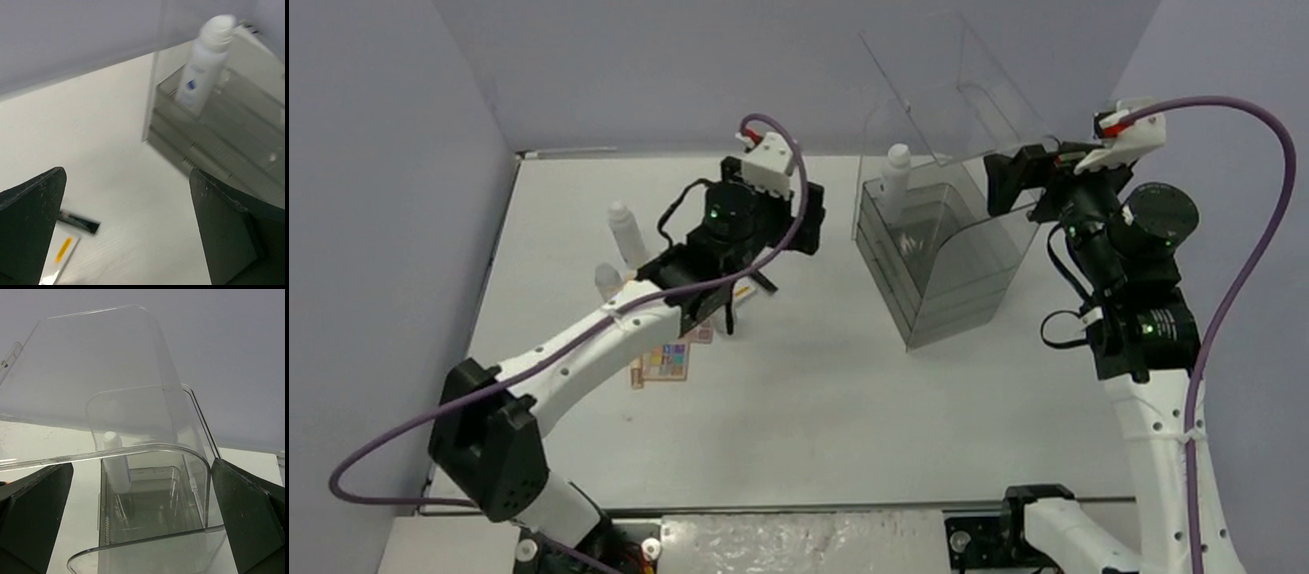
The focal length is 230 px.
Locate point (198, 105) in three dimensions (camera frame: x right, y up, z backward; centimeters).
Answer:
(7.7, 5.1, -32.4)

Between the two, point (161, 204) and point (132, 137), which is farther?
point (132, 137)

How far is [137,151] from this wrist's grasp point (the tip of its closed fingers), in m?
0.300

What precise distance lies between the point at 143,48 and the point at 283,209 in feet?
1.844

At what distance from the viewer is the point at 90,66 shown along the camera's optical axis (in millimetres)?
543

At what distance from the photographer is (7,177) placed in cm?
40.2

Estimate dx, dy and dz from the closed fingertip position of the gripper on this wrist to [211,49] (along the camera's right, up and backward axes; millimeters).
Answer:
(82, 117, -94)

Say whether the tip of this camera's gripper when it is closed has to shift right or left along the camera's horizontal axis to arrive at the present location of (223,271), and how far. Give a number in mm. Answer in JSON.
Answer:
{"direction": "right", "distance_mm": 43}

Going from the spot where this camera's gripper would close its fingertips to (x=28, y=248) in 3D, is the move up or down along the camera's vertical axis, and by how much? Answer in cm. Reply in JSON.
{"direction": "down", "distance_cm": 2.8}

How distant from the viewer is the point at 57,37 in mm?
443

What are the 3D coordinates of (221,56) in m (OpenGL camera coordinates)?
(0.085, 0.093, -0.251)

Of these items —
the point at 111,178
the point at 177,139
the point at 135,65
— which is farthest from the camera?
the point at 135,65

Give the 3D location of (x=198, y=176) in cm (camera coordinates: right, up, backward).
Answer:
(3.2, -1.9, -13.5)

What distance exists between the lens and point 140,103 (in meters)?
0.506

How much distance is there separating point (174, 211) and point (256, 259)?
1.119 ft

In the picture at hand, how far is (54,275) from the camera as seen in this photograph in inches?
12.97

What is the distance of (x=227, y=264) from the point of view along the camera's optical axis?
92 mm

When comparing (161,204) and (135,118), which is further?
(135,118)

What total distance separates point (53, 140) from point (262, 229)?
432mm

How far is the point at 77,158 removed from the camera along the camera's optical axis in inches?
16.99

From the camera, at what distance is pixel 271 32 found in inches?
25.95

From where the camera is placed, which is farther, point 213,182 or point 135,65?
point 135,65

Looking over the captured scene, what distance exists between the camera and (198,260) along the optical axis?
1.196 feet

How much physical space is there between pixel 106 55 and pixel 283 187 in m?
0.446

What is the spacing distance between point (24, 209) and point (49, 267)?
298mm

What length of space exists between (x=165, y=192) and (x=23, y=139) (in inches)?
11.37

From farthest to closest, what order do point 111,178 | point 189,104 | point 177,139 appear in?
1. point 111,178
2. point 177,139
3. point 189,104
